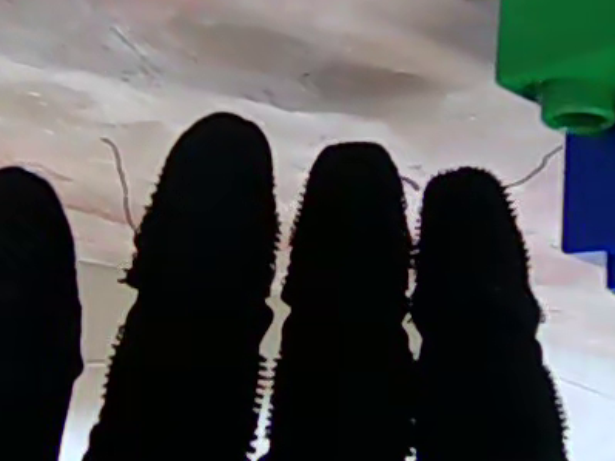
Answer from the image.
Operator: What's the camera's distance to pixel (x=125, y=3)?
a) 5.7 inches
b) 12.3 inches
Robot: a
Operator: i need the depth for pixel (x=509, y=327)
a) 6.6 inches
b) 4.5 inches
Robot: b
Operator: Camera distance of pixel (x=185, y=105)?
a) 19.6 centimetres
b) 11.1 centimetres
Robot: a
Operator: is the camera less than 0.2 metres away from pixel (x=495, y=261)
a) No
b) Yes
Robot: b
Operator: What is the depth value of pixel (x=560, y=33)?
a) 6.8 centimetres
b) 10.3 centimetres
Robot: b
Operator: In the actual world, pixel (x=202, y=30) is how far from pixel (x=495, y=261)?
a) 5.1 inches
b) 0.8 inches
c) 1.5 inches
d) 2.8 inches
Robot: d
